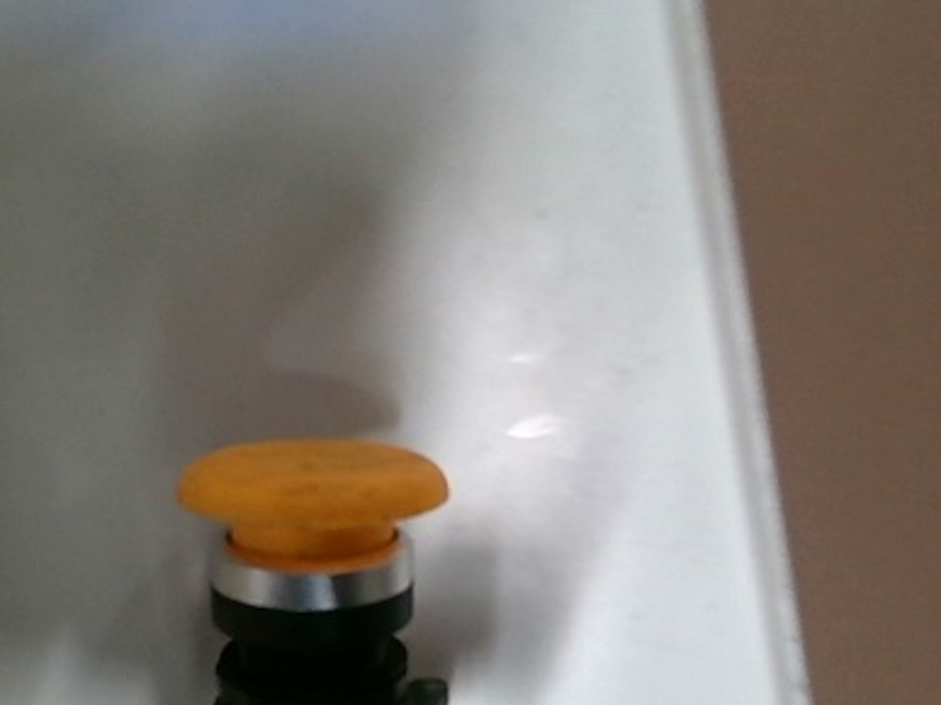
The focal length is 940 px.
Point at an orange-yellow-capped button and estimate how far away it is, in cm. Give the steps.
Pixel: (307, 504)
Opposite edges: (183, 504), (441, 504)
Size in the image = 441 − 183 = 258 px
Actual size ≈ 4.1 cm
Depth = focal length × actual size ÷ size in the image = 940 × 4.1 ÷ 258 = 14.9 cm
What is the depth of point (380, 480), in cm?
15.0
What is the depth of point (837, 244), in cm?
18.0
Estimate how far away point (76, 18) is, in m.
0.17
